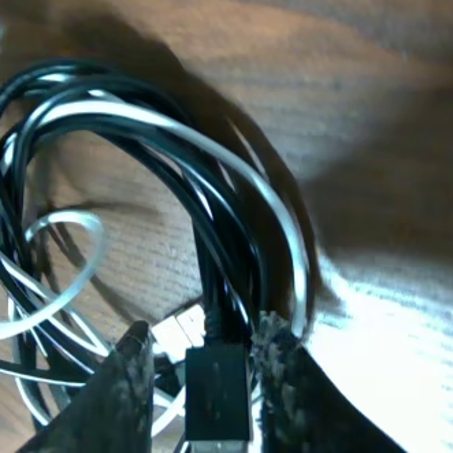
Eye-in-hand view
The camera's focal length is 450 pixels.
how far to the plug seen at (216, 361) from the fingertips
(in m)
0.008 meters.
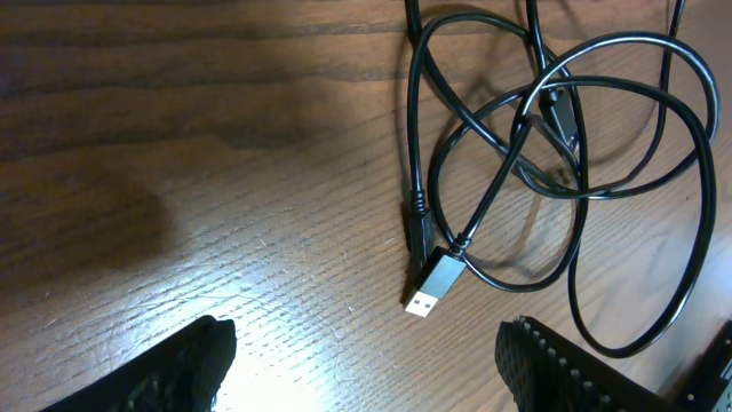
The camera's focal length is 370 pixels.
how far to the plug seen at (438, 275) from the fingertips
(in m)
0.078 meters.
